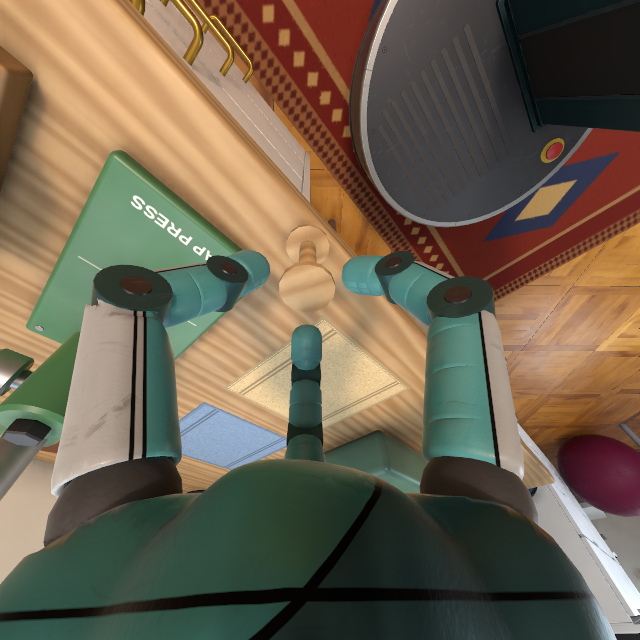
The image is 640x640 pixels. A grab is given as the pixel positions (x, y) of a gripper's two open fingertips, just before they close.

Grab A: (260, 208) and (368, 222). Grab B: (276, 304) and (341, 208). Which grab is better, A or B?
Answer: B

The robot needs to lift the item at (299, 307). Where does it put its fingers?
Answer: [[265, 262], [346, 265]]

